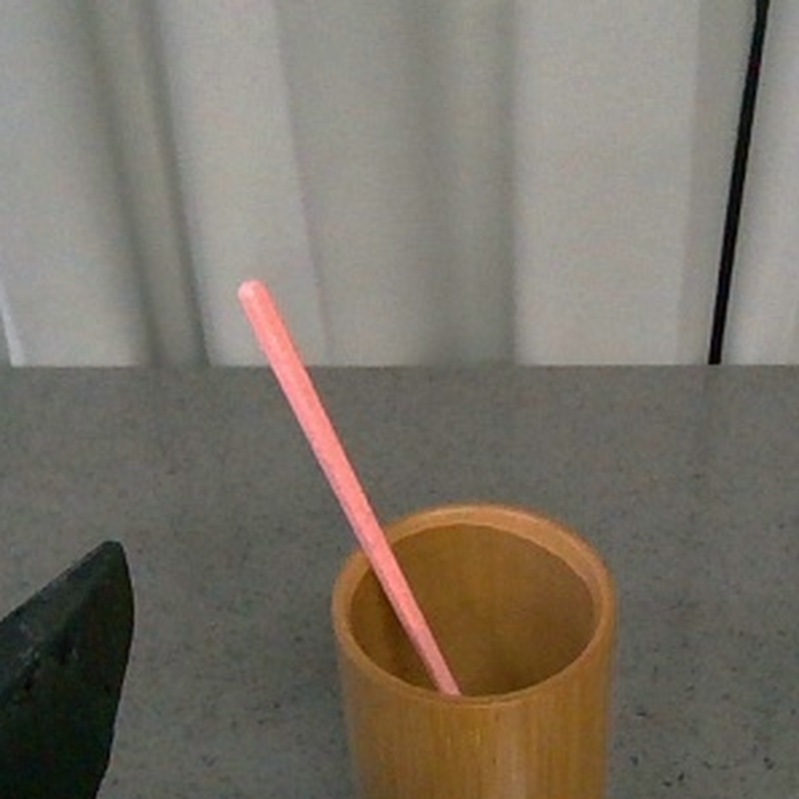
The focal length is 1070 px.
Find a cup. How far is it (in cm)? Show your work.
Location: (475, 784)
Opposite edges: (349, 734), (607, 734)
Span in pixels = 607 - 349 = 258 px
True span ≈ 7.4 cm
Depth = focal length × true span / span in pixels = 1070 × 7.4 / 258 = 30.7 cm
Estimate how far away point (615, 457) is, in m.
0.586
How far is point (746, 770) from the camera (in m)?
0.408
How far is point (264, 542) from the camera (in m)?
0.531
